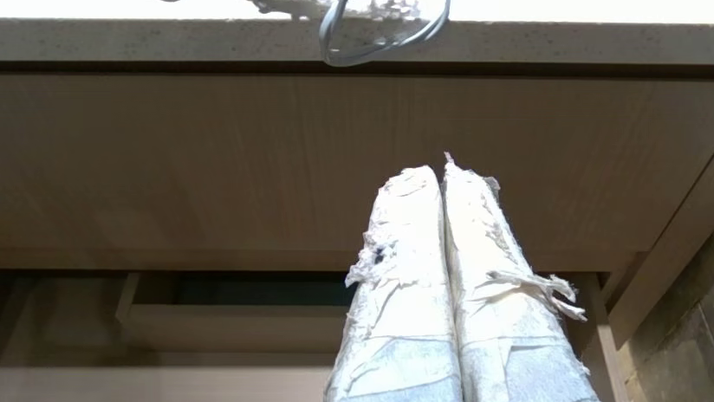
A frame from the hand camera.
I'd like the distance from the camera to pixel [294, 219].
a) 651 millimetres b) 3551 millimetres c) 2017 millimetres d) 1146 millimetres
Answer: a
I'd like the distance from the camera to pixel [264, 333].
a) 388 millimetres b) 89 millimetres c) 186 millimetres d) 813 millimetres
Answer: d
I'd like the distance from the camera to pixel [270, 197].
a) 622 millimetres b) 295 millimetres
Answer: a
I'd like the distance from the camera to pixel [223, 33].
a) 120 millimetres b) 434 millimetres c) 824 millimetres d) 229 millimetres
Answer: b
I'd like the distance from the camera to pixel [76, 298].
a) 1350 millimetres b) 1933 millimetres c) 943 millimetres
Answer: c
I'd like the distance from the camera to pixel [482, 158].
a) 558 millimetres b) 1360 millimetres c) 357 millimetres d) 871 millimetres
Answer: a
